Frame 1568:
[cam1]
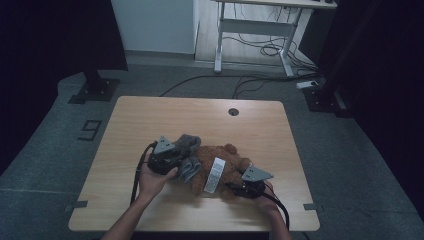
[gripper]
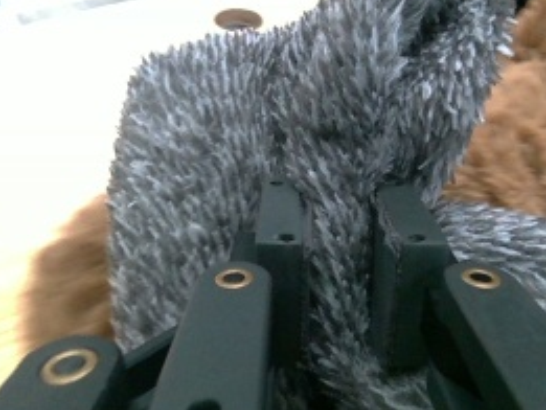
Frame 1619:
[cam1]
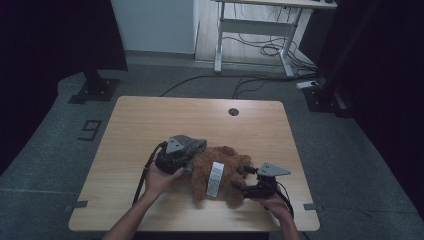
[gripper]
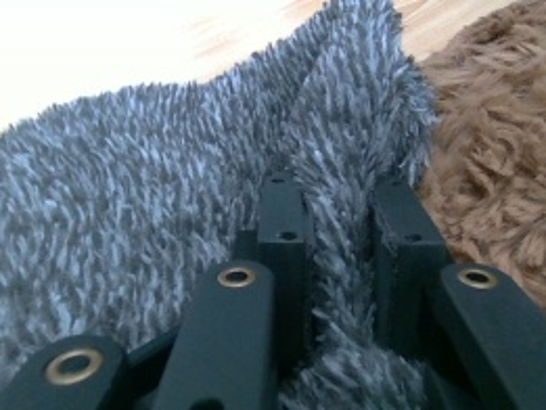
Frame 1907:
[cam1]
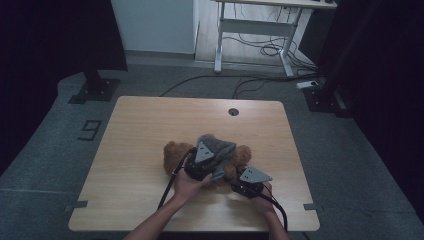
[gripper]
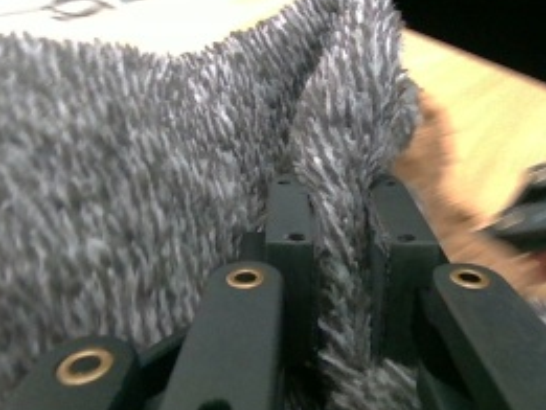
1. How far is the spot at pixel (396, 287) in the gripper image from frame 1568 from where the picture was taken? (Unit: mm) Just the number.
82
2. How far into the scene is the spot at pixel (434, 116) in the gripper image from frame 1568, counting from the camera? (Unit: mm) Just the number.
106
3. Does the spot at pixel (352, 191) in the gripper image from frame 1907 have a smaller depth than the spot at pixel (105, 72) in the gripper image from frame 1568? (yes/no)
yes
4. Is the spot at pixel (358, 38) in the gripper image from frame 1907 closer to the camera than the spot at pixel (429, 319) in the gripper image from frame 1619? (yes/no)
no
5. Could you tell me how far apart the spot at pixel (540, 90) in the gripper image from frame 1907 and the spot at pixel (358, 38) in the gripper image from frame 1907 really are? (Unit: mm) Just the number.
320
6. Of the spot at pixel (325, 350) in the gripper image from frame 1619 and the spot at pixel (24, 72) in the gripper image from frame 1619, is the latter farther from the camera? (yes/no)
yes
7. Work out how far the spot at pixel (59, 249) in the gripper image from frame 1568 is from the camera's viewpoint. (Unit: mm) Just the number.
258
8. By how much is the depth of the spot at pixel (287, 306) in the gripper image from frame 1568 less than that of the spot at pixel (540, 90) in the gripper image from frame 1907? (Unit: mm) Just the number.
283
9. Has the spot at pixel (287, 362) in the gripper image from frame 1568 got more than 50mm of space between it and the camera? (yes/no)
yes
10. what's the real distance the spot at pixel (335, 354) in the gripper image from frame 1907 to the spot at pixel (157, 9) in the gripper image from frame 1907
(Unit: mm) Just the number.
468
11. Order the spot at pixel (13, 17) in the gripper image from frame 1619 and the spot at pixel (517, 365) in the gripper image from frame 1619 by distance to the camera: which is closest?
spot at pixel (517, 365) in the gripper image from frame 1619
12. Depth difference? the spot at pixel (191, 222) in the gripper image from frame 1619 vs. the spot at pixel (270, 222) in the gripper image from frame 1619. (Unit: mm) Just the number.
44
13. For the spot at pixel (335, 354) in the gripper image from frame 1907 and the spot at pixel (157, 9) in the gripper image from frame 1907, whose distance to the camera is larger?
spot at pixel (157, 9) in the gripper image from frame 1907
